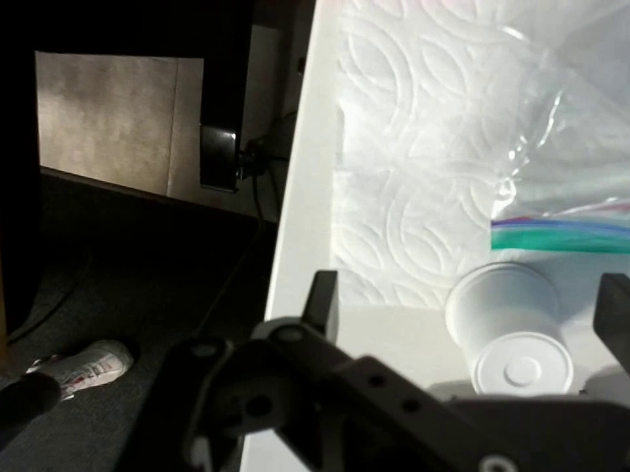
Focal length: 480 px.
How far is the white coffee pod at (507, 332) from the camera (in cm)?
19.9
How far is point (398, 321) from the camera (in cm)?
23.1
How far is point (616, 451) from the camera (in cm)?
8.3
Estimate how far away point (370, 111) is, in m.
0.20
